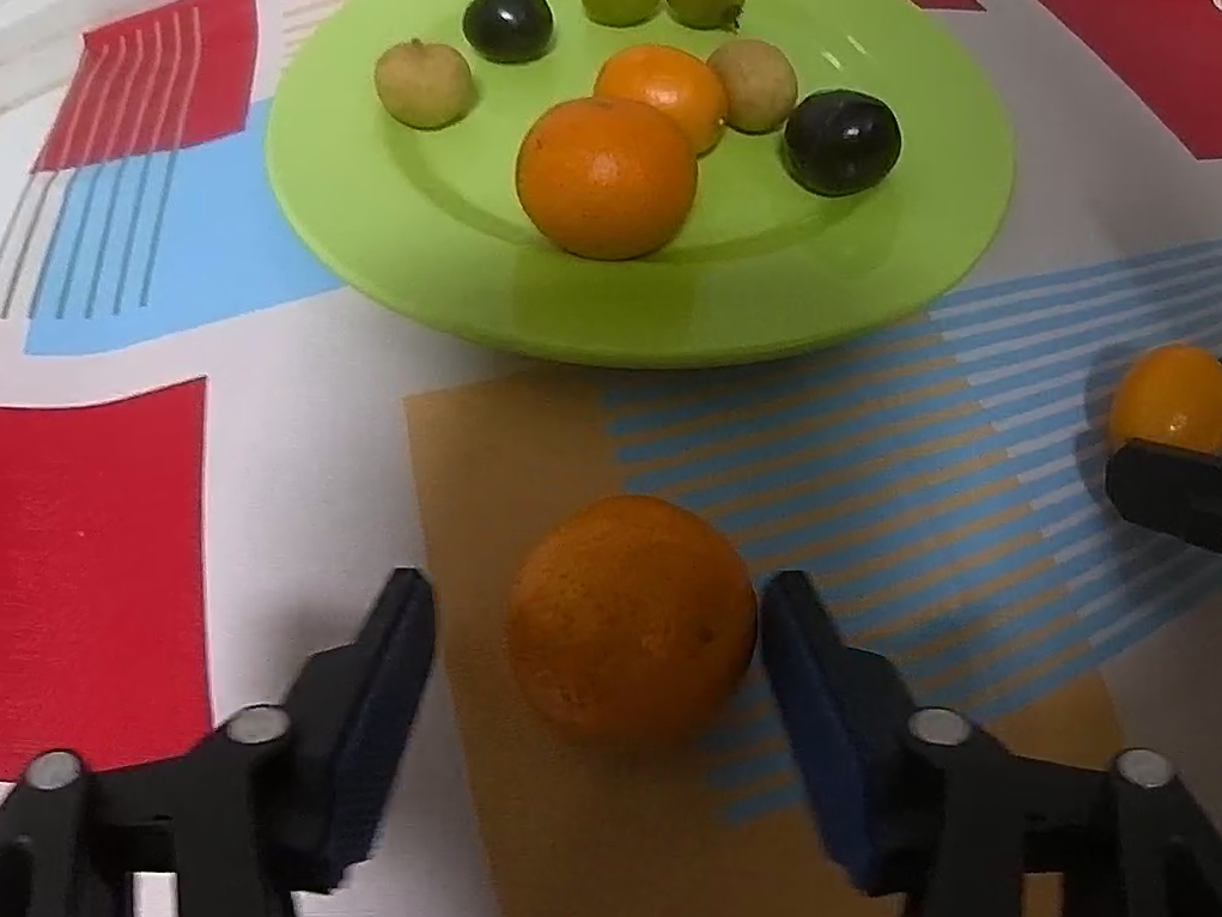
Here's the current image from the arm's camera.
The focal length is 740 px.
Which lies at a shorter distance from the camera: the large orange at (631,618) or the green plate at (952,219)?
The large orange.
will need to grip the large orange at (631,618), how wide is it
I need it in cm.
3.8cm.
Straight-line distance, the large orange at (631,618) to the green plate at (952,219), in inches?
5.1in.
